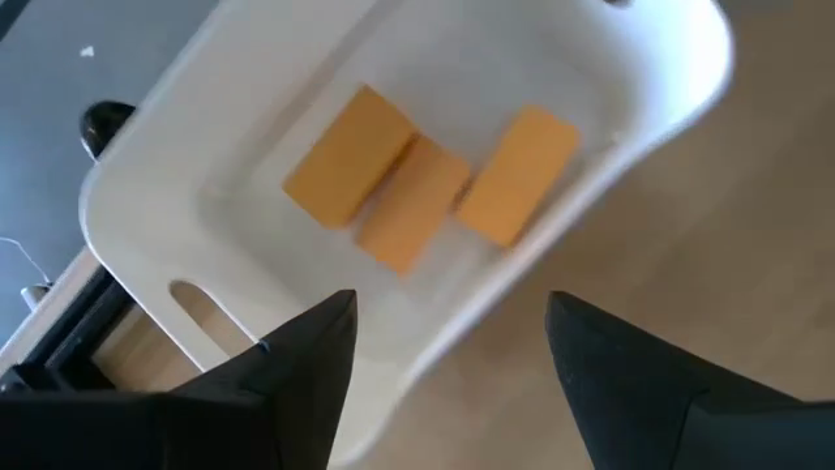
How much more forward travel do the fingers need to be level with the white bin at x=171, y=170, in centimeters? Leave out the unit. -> 8
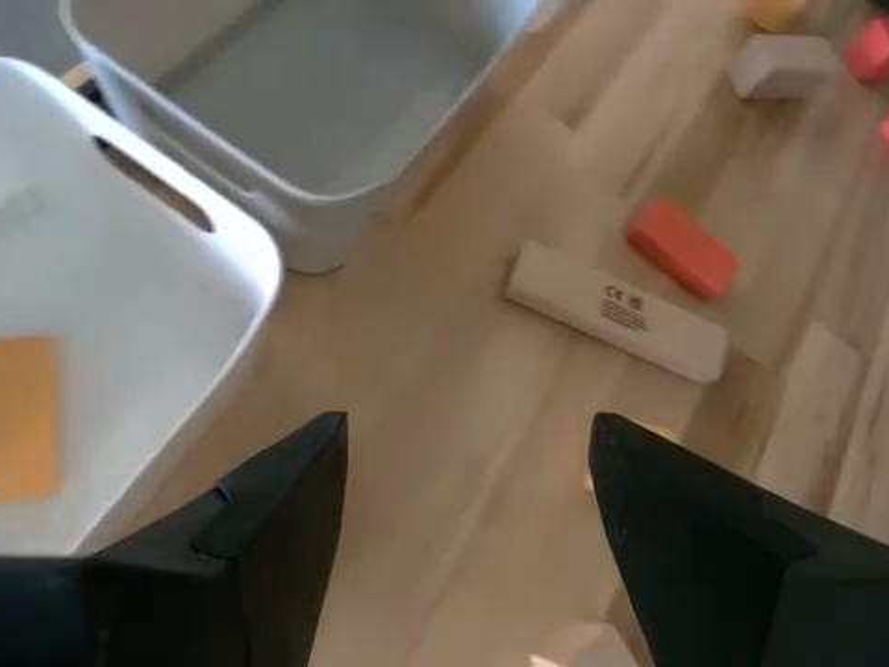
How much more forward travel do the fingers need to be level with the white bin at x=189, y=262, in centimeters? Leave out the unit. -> 16
